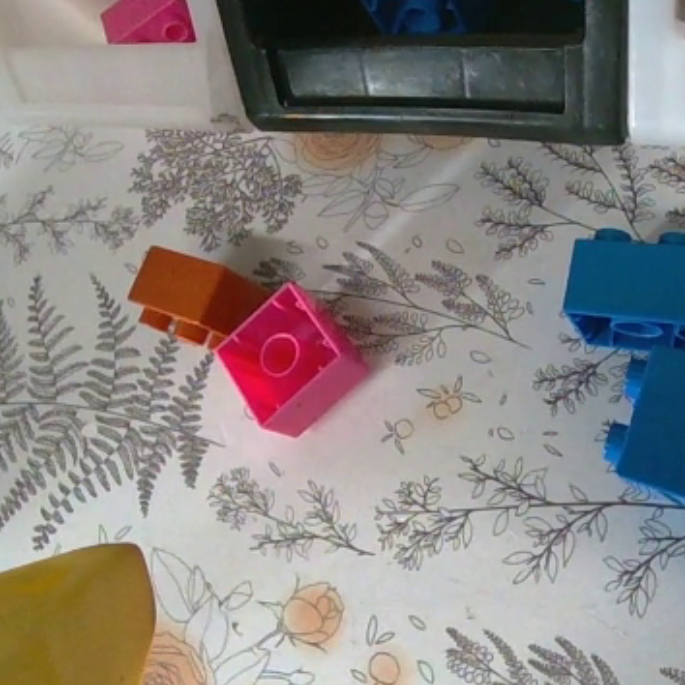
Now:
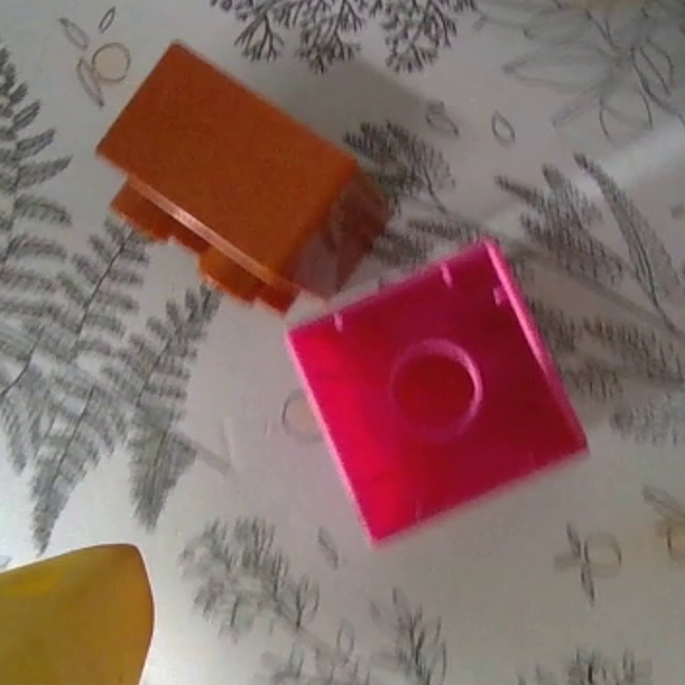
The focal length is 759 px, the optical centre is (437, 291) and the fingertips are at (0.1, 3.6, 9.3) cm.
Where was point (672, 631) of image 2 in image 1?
[445, 457]
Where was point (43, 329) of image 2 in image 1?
[133, 409]
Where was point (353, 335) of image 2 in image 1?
[243, 343]
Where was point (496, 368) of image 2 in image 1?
[303, 336]
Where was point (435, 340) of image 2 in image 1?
[277, 334]
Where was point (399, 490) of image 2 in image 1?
[271, 404]
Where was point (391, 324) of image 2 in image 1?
[258, 332]
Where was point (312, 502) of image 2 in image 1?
[265, 449]
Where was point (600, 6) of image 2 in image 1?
[356, 171]
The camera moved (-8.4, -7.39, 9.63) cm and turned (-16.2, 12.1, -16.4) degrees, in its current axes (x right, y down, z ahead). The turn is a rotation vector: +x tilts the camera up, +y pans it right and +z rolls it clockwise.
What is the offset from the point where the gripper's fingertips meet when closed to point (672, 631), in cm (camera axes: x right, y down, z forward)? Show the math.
Match in image 1: (445, 457)
Lens distortion: small
Corrected for the turn = (445, 457) rotated by (16.2, -12.1, 16.4) degrees = (268, 216)
Disparity in y = 216 − 631 = -415 px
Pixels from centre = 216 − 291 = -75 px
Depth = (focal length × move down − pixels from centre × move ahead) / disparity = (759 × (-7.39) − (-75) × 9.63) / (-415) = (-5609.01 − (-722.25)) / (-415) = -4886.76 / (-415) = 11.8 cm
Right of the camera = (x − centre x) × depth / focal length = (672 − 437) × 11.8 / 759 = 3.7 cm
Down from the camera = (y − centre y) × depth / focal length = (631 − 291) × 11.8 / 759 = 5.3 cm
Offset = (right, down, depth) − fingertips = (3.7, 5.3, 11.8) − (0.1, 3.6, 9.3) = (3.6, 1.7, 2.5) cm
Is that point where the fingertips would close? no
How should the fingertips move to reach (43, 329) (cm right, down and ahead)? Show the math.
Match in image 1: (133, 409)
Lens distortion: small
Corrected for the turn = (133, 409) rotated by (16.2, -12.1, 16.4) degrees = (-70, 68)
Disparity in y = 68 − 329 = -261 px
Pixels from centre = 68 − 291 = -223 px
Depth = (focal length × move down − pixels from centre × move ahead) / disparity = (759 × (-7.39) − (-223) × 9.63) / (-261) = (-5609.01 − (-2147.49)) / (-261) = -3461.52 / (-261) = 13.3 cm
Right of the camera = (x − centre x) × depth / focal length = (43 − 437) × 13.3 / 759 = -6.9 cm
Down from the camera = (y − centre y) × depth / focal length = (329 − 291) × 13.3 / 759 = 0.7 cm
Offset = (right, down, depth) − fingertips = (-6.9, 0.7, 13.3) − (0.1, 3.6, 9.3) = (-7.0, -2.9, 4.0) cm
Is that point where the fingertips would close? no
